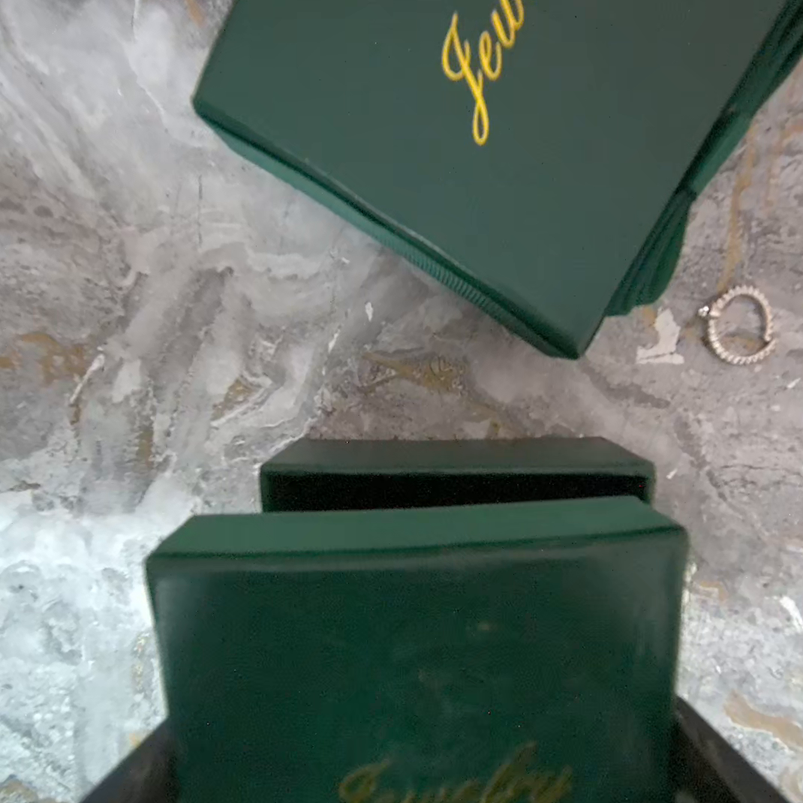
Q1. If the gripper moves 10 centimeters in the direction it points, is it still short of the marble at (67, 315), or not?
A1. no

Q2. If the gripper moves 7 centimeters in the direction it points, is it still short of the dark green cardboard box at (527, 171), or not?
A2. no

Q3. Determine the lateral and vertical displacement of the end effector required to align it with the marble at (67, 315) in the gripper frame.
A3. You'd move 9.6 centimeters left and 5.7 centimeters up.

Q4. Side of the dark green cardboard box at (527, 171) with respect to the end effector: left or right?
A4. Right for the dark green cardboard box at (527, 171).

